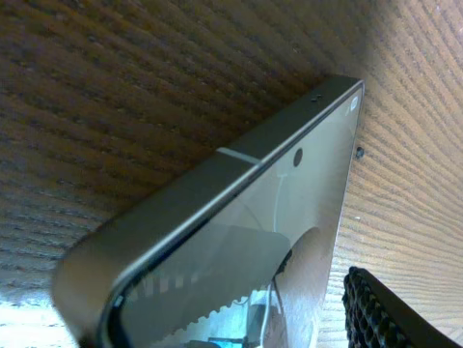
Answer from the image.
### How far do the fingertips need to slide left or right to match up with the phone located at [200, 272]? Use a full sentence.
The horizontal offset in the image from the tool tip to the phone located at [200, 272] is 1.6 centimetres left.

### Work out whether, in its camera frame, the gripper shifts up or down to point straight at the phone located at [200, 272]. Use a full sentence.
In the gripper's camera frame, the direction toward the phone located at [200, 272] is up.

